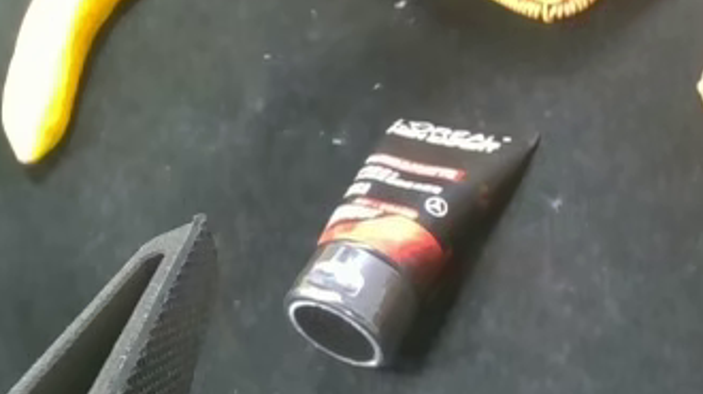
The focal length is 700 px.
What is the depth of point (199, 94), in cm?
39.4
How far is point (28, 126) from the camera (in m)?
0.393
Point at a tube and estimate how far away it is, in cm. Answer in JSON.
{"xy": [435, 175], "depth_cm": 29.5}
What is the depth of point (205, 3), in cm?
42.7
